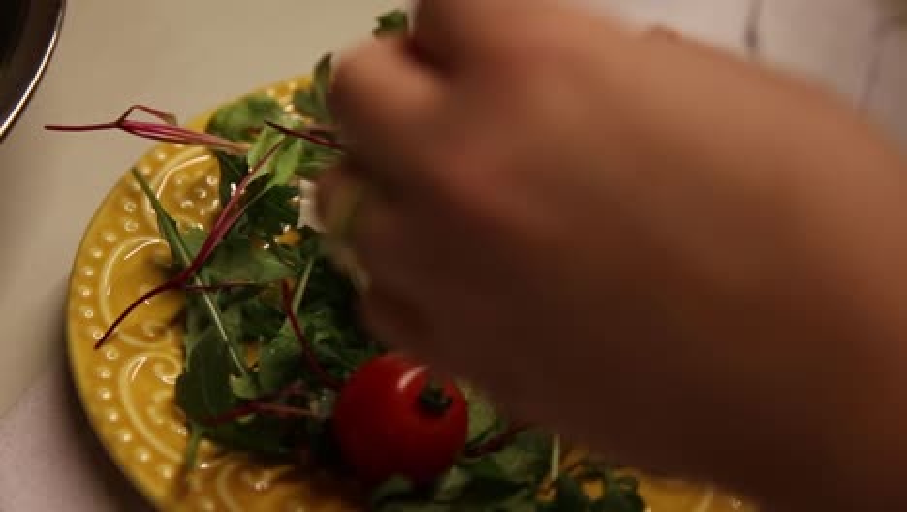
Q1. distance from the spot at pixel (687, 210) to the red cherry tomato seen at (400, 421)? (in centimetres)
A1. 14.5 centimetres.

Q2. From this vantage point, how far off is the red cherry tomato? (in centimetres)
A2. 39.4 centimetres.

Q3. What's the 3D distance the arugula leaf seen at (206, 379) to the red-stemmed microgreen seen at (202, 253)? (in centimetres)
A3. 4.4 centimetres.

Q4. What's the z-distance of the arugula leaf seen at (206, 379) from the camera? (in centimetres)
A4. 40.4 centimetres.

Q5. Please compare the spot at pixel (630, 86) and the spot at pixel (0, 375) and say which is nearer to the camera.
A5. The spot at pixel (630, 86).

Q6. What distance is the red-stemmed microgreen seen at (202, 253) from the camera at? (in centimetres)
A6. 43.5 centimetres.

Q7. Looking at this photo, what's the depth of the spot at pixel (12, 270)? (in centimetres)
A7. 46.1 centimetres.

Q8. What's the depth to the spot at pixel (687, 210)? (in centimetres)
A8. 26.5 centimetres.

